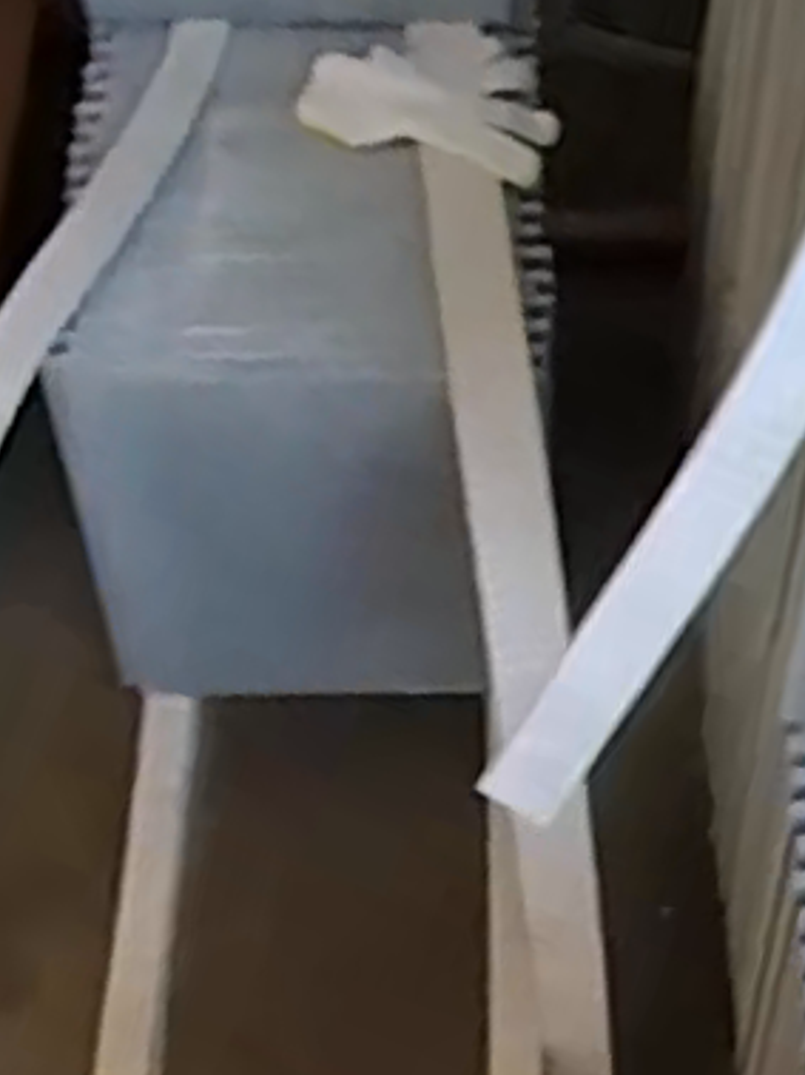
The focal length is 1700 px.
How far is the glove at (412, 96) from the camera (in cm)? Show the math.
Endpoints: (312, 64), (560, 126)
Physical size ≈ 17.8 cm
Size in the image = √((560 − 312)² + (126 − 64)²) = 256 px
Distance from the camera = focal length × physical size / size in the image = 1700 × 17.8 / 256 = 118.2 cm
